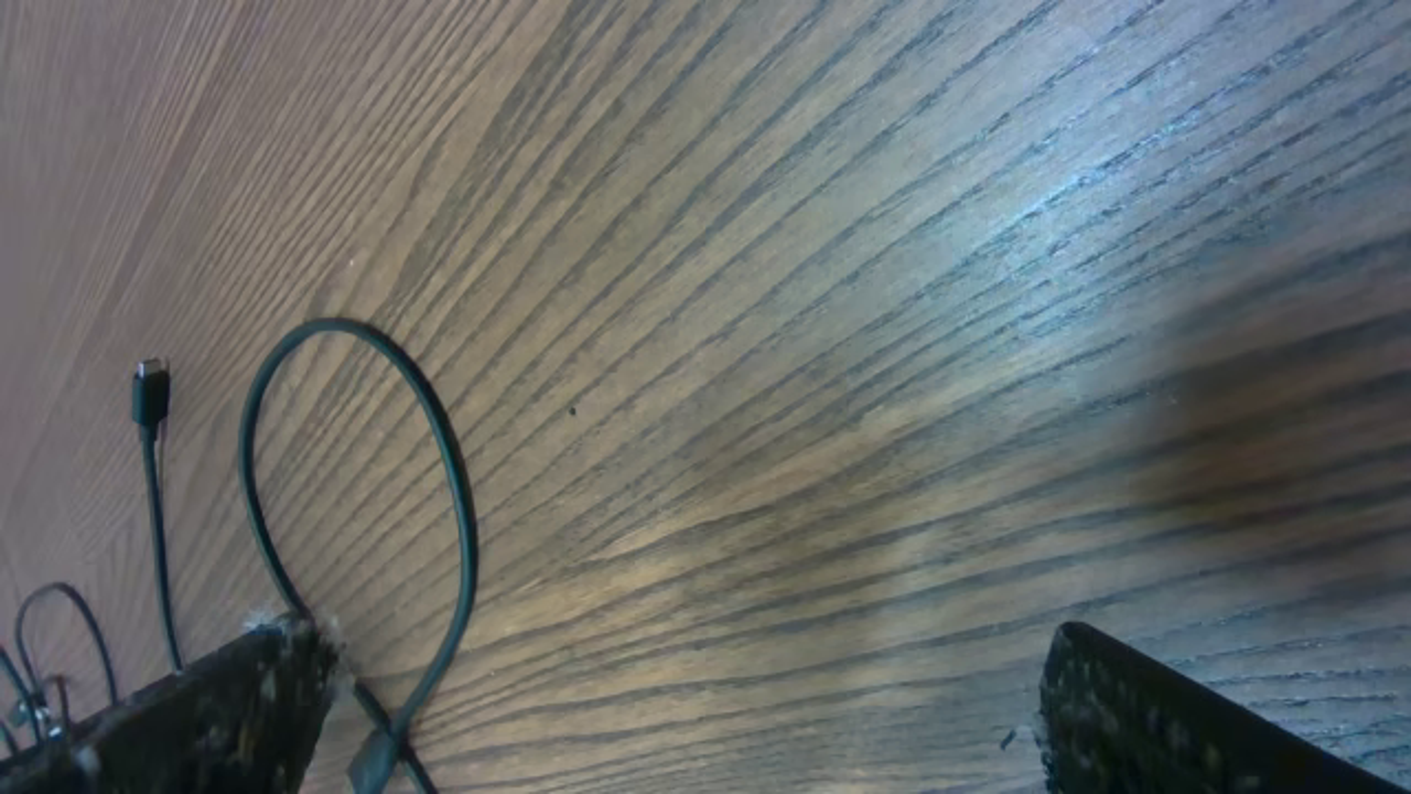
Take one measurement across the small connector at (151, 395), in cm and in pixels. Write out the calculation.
Actual span ≈ 3.1 cm
Opposite edges: (151, 360), (151, 428)
Span in the image = 428 − 360 = 68 px
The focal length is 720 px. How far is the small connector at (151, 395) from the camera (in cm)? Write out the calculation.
Depth = focal length × actual span ÷ span in the image = 720 × 3.1 ÷ 68 = 32.8 cm
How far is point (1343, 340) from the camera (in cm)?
9.9
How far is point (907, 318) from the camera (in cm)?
13.2
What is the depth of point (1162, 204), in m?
0.108
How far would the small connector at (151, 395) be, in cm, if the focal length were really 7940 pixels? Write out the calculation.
Depth = focal length × actual span ÷ span in the image = 7940 × 3.1 ÷ 68 = 362.0 cm
